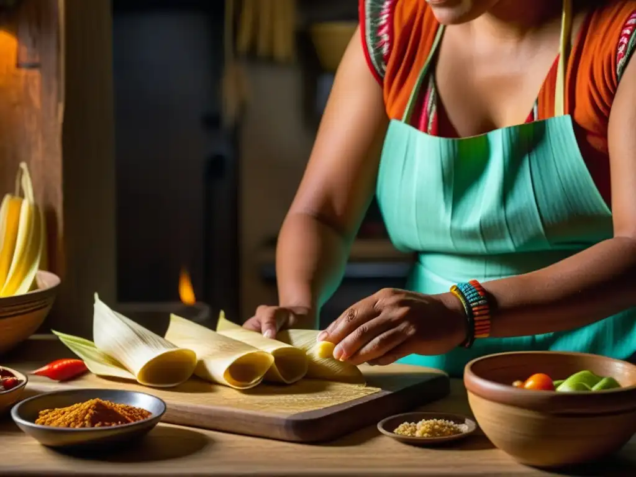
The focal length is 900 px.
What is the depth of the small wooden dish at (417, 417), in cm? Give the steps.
Endpoints: (377, 428), (477, 428)
True span: about 14.0 cm
Apparent span = 477 - 377 = 100 px
Distance = focal length * true span / apparent span = 900 * 14.0 / 100 = 126.0 cm
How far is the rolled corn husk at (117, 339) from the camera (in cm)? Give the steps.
Endpoints: (53, 330), (197, 362)
True span: about 24.5 cm
Apparent span = sqrt((197 - 53)^2 + (362 - 330)^2) = 148 px
Distance = focal length * true span / apparent span = 900 * 24.5 / 148 = 149.0 cm
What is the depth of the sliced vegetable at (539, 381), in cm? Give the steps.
Endpoints: (524, 382), (553, 383)
True span: about 3.7 cm
Apparent span = sqrt((553 - 524)^2 + (383 - 382)^2) = 29 px
Distance = focal length * true span / apparent span = 900 * 3.7 / 29 = 114.8 cm
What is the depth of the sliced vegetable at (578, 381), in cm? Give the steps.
Endpoints: (555, 384), (608, 382)
True span: about 6.6 cm
Apparent span = sqrt((608 - 555)^2 + (384 - 382)^2) = 53 px
Distance = focal length * true span / apparent span = 900 * 6.6 / 53 = 112.1 cm
